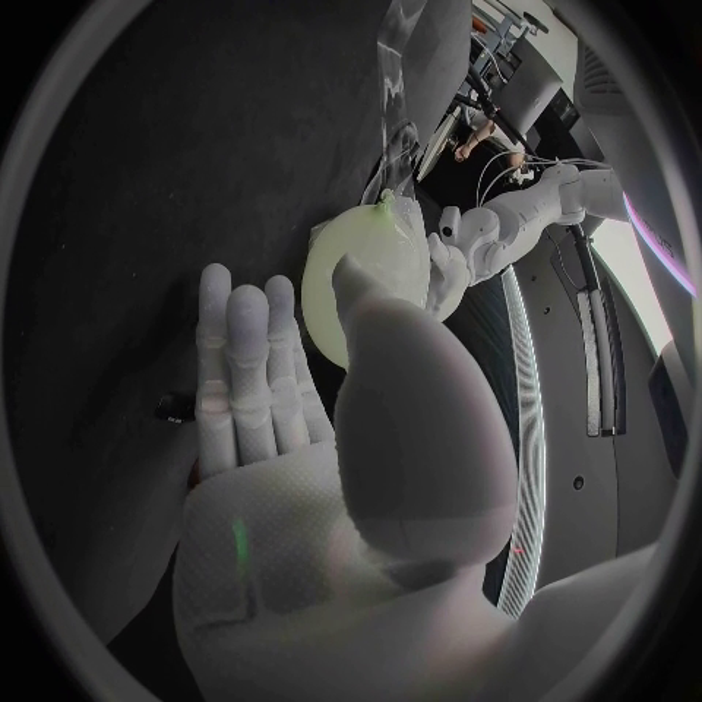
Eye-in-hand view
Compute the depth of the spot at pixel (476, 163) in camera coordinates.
150.6 cm
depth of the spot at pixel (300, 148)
10.6 cm
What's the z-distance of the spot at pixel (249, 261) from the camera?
13.3 cm
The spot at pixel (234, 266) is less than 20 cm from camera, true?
Yes
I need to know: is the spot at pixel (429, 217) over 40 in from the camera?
Yes
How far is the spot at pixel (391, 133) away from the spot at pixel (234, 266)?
26.7 cm
